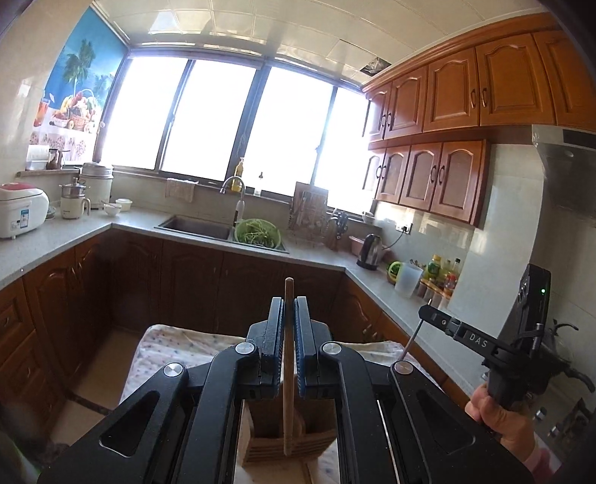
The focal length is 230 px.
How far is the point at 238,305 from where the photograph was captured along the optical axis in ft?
4.287

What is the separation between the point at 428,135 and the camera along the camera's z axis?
1.062 metres

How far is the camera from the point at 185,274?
118.4cm

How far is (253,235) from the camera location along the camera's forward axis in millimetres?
1464

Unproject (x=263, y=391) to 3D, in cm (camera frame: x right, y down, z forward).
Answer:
(-1.1, 5.0, 6.7)

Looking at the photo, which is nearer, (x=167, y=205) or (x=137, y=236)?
(x=137, y=236)

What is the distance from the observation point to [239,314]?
4.343 feet

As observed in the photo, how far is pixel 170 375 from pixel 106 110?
2.370 meters

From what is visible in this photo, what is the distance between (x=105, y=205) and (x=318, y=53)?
1879 millimetres

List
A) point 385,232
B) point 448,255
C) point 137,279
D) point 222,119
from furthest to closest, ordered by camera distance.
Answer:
point 385,232
point 222,119
point 448,255
point 137,279

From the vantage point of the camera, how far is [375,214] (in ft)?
7.037

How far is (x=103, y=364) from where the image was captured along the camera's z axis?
0.822 meters

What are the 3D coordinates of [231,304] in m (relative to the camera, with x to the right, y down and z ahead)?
(-0.389, 0.365, 1.294)

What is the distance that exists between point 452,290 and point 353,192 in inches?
50.48

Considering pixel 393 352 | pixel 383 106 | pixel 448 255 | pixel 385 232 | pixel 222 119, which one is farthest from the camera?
pixel 385 232

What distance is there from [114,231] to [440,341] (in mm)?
1655

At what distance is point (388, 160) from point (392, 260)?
765 millimetres

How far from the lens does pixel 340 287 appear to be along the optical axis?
1386 millimetres

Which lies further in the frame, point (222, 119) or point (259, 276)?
point (222, 119)

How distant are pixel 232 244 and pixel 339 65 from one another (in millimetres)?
1654

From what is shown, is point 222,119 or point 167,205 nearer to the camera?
point 167,205

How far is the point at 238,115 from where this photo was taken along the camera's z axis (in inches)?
66.89

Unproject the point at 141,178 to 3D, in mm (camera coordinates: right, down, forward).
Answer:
(-1197, -500, 1461)
